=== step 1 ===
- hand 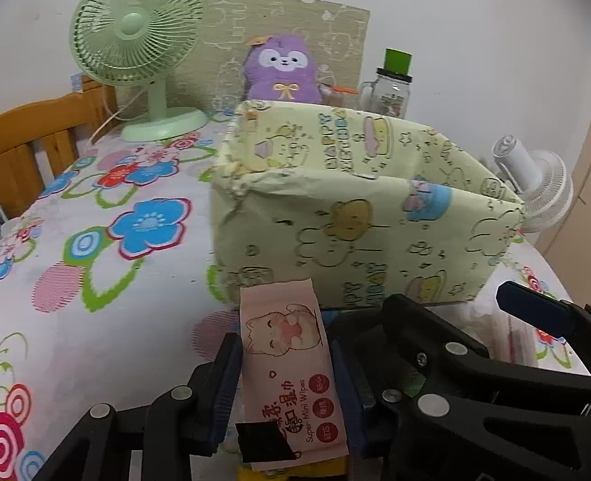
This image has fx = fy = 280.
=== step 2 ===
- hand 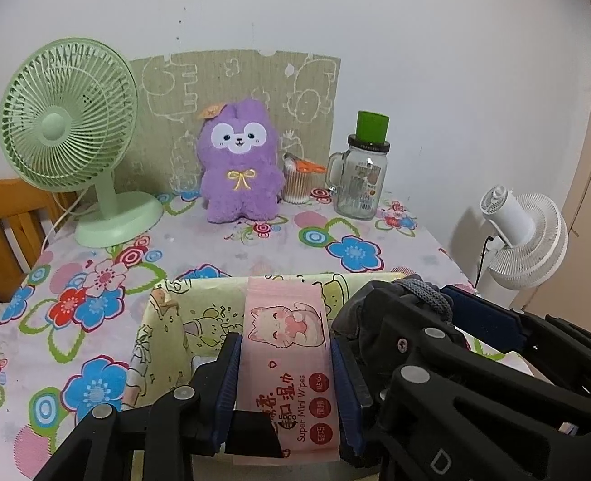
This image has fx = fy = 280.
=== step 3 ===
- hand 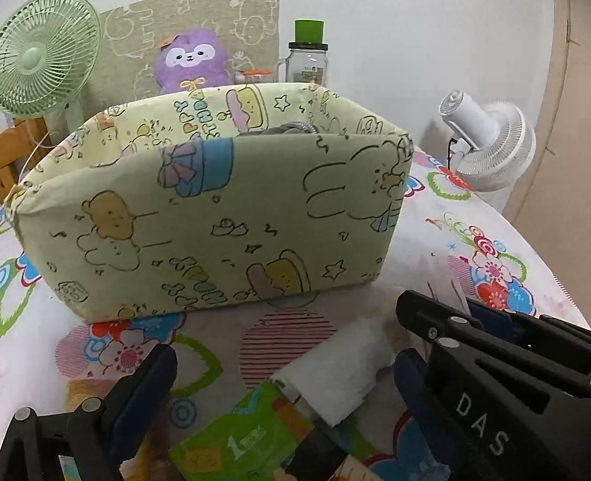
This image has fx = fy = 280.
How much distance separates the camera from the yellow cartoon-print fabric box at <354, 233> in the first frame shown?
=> ~13.2 centimetres.
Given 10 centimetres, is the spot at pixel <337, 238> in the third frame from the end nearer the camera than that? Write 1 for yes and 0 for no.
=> 0
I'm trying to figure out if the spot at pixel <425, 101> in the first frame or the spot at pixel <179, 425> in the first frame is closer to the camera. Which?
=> The spot at pixel <179, 425> in the first frame.
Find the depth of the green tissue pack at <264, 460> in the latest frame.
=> ~7.5 centimetres.
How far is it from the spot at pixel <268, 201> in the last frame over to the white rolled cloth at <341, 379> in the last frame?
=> ~8.2 centimetres.
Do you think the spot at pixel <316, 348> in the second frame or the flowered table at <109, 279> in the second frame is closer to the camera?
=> The spot at pixel <316, 348> in the second frame.
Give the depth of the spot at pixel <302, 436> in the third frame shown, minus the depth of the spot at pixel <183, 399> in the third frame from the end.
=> 2.0 centimetres.
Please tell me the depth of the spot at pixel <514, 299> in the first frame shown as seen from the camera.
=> ~12.7 centimetres.
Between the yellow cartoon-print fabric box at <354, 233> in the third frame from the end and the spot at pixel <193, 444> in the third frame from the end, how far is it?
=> ~11.0 centimetres.
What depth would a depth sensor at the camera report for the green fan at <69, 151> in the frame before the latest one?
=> ~24.8 centimetres.
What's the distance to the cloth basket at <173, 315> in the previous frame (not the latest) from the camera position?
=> ~18.4 centimetres.
